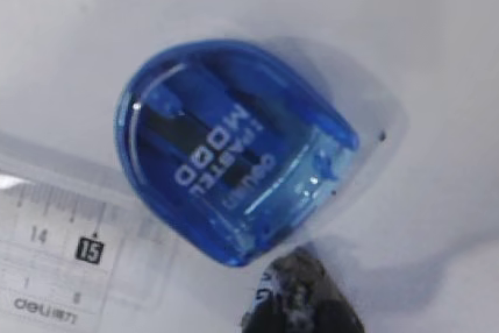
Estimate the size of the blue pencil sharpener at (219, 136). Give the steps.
Actual size ≈ 4.0 cm
Edges: (144, 65), (305, 218)
Apparent size = sqrt((305 - 144)^2 + (218 - 65)^2) = 222 px
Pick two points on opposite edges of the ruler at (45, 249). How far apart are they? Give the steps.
Actual size ≈ 3.0 cm
Edges: (37, 323), (53, 184)
Apparent size = sqrt((53 - 37)^2 + (323 - 184)^2) = 140 px
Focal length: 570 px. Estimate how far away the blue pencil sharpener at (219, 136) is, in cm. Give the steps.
Depth = focal length * actual size / apparent size = 570 * 4.0 / 222 = 10.3 cm
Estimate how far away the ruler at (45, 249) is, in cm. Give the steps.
Depth = focal length * actual size / apparent size = 570 * 3.0 / 140 = 12.2 cm
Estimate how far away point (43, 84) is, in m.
0.12
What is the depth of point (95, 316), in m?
0.12
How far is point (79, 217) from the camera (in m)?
0.11
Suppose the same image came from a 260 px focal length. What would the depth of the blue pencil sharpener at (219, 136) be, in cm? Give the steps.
Depth = focal length * actual size / apparent size = 260 * 4.0 / 222 = 4.7 cm
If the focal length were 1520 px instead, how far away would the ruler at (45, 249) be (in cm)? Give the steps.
Depth = focal length * actual size / apparent size = 1520 * 3.0 / 140 = 32.6 cm
